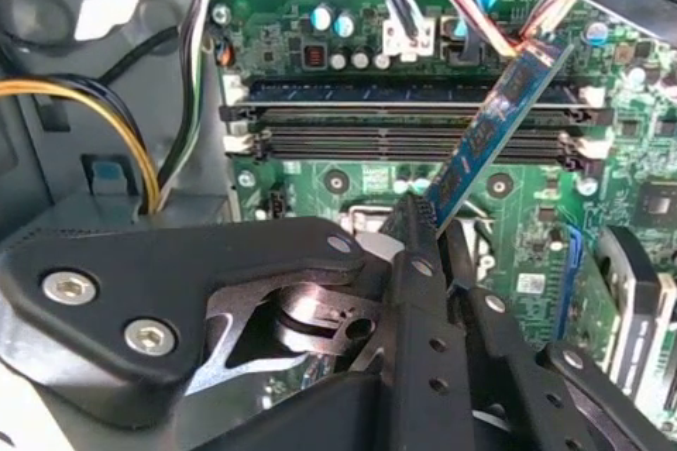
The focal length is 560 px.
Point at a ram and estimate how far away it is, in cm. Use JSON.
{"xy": [504, 120], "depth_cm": 15.6}
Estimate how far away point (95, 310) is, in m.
0.073
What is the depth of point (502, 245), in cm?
27.1
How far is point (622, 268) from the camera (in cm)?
20.7
